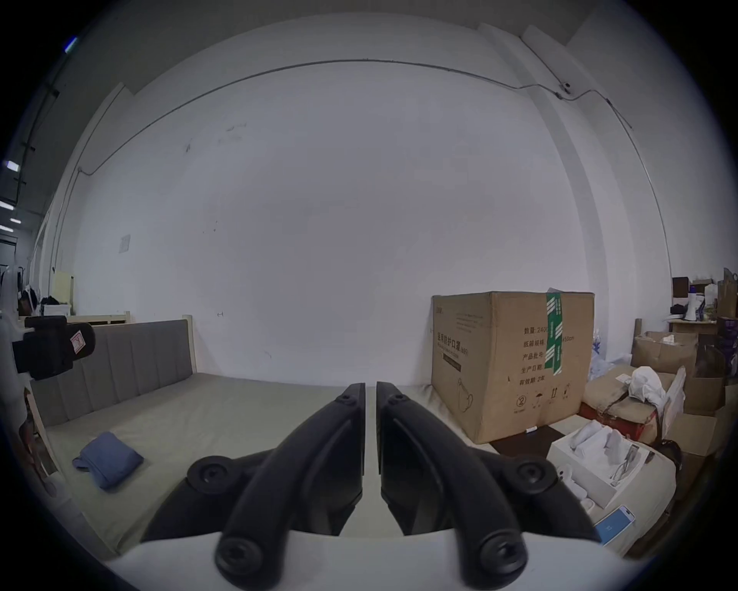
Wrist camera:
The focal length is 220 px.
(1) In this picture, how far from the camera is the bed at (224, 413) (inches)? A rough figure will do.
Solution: roughly 27 in
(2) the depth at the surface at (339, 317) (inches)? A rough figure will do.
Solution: roughly 46 in
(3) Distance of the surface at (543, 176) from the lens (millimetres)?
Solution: roughly 1194 mm
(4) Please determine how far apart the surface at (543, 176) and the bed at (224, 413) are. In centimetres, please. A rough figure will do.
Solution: roughly 250 cm
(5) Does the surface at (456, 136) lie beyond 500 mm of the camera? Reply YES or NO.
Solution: YES
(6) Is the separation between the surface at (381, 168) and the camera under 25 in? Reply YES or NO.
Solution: NO
